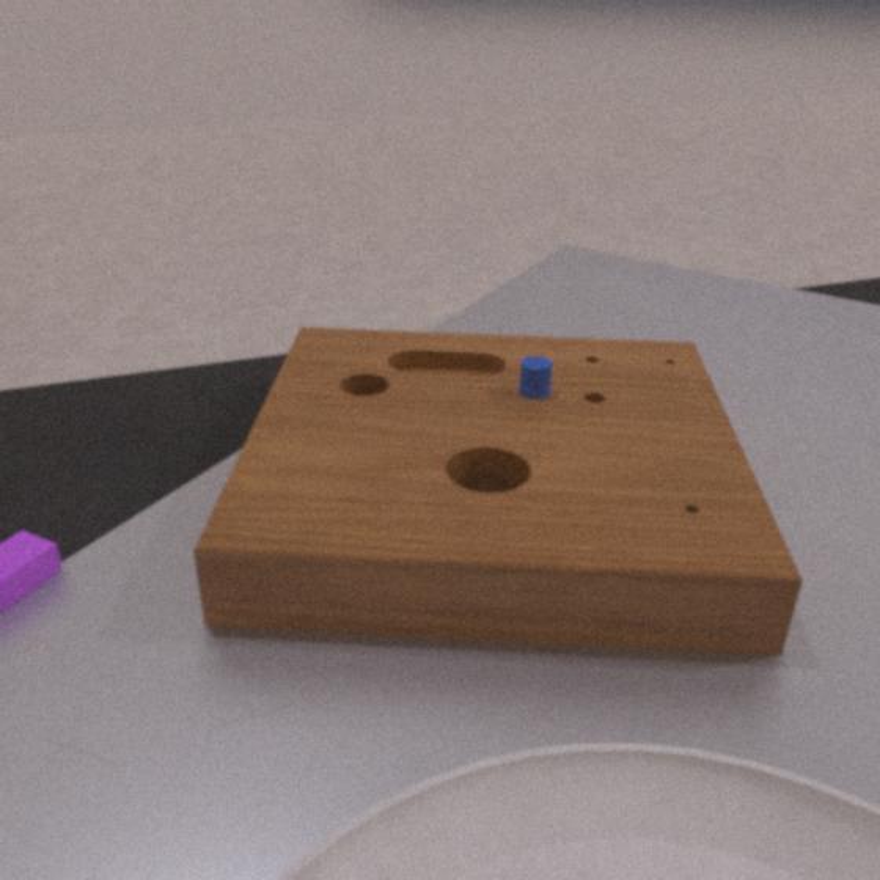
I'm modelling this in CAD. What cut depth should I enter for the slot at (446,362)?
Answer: 0.9cm
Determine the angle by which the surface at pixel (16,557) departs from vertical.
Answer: 90°
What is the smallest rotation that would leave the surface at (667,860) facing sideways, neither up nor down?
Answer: 90°
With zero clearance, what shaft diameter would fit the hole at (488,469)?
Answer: 3.1cm
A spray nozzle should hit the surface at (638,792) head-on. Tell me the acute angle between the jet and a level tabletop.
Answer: 60°
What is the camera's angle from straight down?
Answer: 60°
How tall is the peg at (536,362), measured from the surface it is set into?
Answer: 1.4cm
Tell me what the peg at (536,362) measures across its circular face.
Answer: 1.3cm
